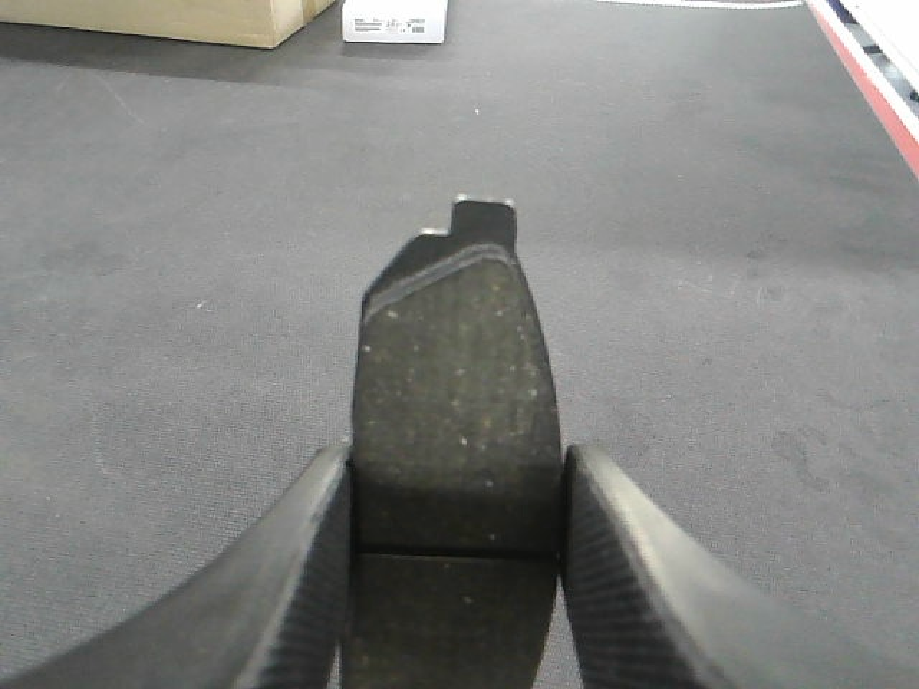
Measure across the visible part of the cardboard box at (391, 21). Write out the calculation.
Actual size ≈ 13.7 cm
Edges: (342, 21), (445, 21)
Size in the image = 445 − 342 = 103 px
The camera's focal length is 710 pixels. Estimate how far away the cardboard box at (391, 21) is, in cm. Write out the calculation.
Distance from the camera = focal length × actual size / size in the image = 710 × 13.7 / 103 = 94.4 cm
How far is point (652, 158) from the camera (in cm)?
71.5
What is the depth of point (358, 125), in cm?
76.9
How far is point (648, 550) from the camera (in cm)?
8.5
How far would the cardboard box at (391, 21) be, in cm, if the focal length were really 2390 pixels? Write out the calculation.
Distance from the camera = focal length × actual size / size in the image = 2390 × 13.7 / 103 = 317.9 cm
